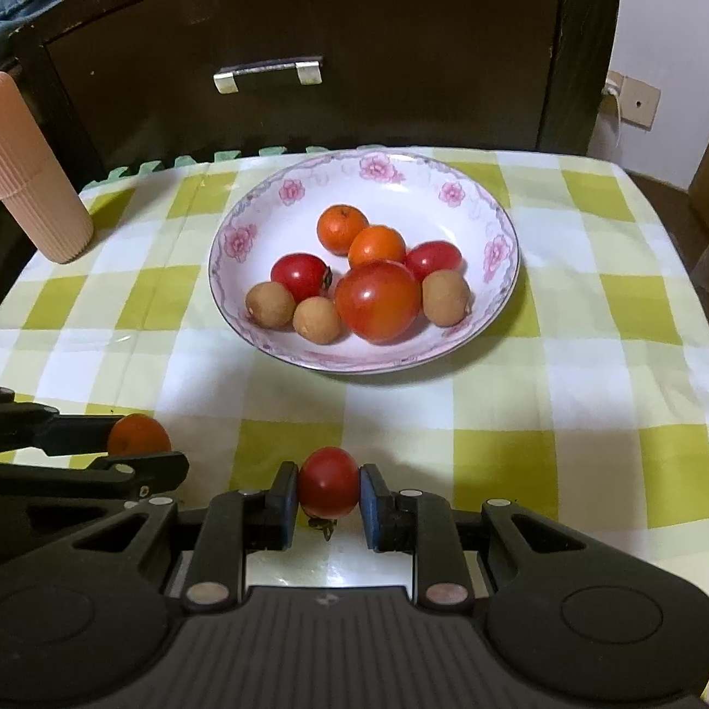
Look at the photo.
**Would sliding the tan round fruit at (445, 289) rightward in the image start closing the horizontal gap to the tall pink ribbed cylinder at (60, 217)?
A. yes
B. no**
B

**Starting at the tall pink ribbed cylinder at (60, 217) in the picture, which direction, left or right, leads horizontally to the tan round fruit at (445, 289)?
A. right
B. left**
A

